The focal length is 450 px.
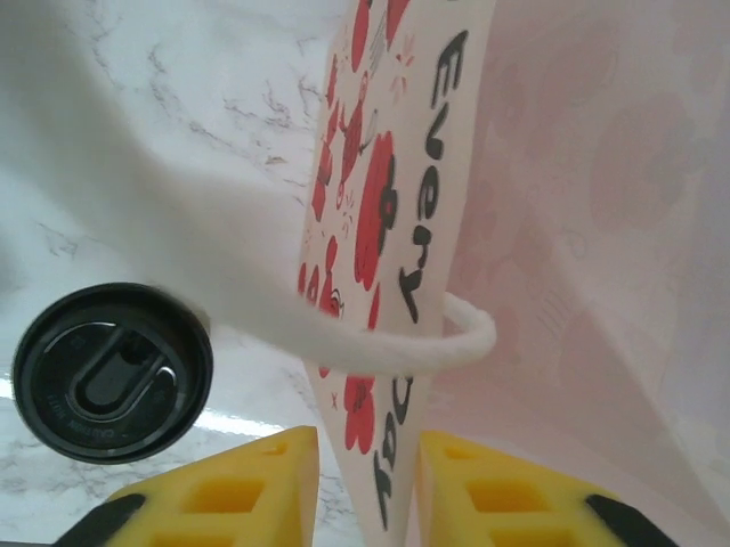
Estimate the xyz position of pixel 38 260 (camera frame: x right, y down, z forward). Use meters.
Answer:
(-0.222, -0.011, 0.303)

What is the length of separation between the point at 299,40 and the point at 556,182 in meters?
0.230

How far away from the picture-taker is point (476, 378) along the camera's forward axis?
0.376 meters

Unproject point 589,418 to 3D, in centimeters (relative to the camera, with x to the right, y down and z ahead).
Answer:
(20.2, 12.8, 40.1)

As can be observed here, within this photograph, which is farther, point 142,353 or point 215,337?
point 215,337

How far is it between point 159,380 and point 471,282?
0.248 m

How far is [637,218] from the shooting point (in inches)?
15.43

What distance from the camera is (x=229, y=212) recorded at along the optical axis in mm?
326

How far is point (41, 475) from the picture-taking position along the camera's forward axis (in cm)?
31.8

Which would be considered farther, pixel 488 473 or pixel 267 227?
pixel 267 227

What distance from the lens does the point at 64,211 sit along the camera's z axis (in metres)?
0.303

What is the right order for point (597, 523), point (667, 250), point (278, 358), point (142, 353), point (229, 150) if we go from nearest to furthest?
1. point (597, 523)
2. point (142, 353)
3. point (229, 150)
4. point (278, 358)
5. point (667, 250)

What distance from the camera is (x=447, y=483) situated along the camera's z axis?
6.8 cm

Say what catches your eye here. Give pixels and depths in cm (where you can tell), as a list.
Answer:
- bag wall [388,228]
- coffee lid [112,369]: 20.4 cm

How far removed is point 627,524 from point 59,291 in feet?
1.151

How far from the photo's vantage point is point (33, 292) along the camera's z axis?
0.304 m

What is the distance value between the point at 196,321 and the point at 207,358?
0.019 m

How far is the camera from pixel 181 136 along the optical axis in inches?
12.35
